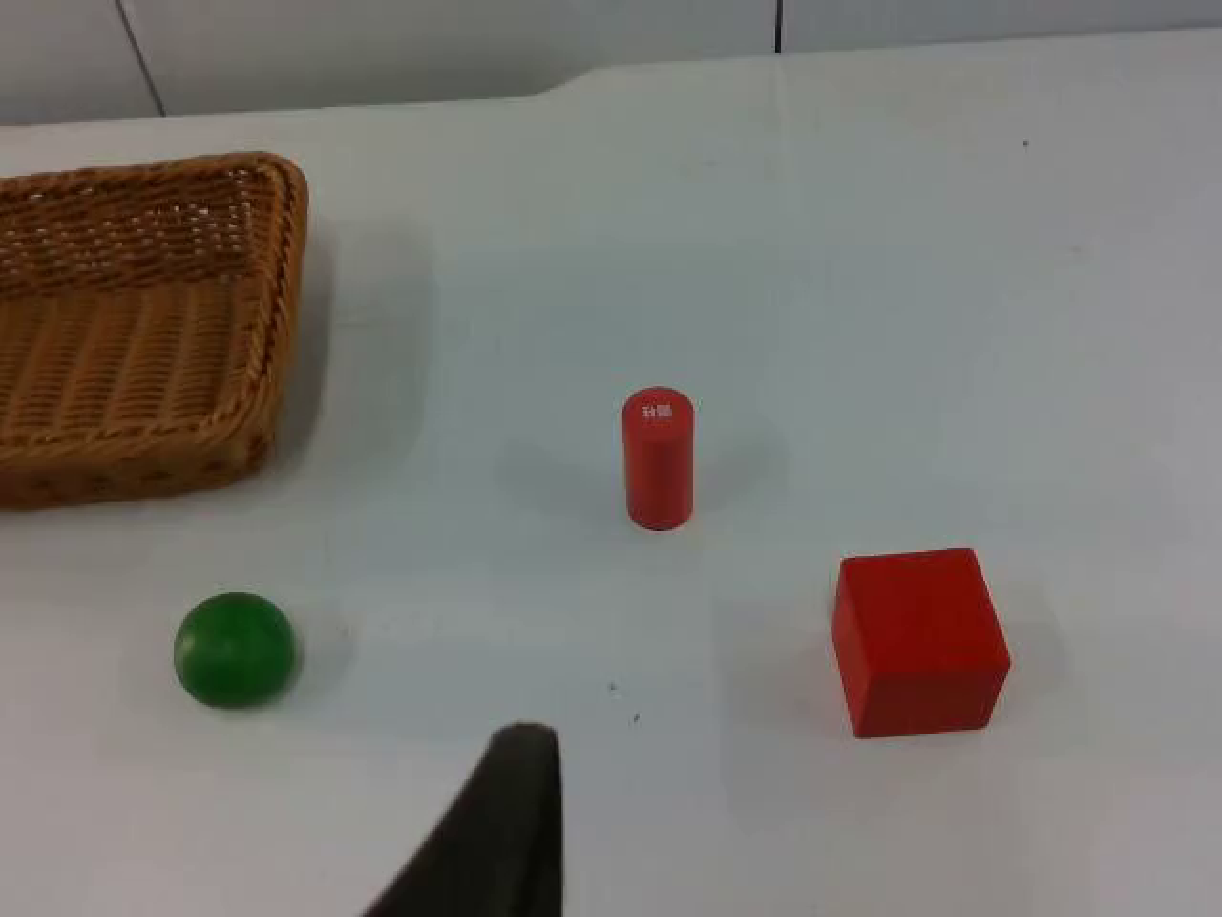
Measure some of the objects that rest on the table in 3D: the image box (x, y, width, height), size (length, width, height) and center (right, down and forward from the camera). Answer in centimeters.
1. red cube: [832, 548, 178, 189]; [5.1, 4.8, 5.0]; [10.8, 7.0, 42.0] cm
2. green ball: [174, 592, 122, 117]; [3.9, 3.8, 3.9]; [-13.8, 7.8, 44.2] cm
3. red cylinder: [622, 388, 73, 143]; [2.8, 2.5, 6.3]; [2.1, 0.4, 47.9] cm

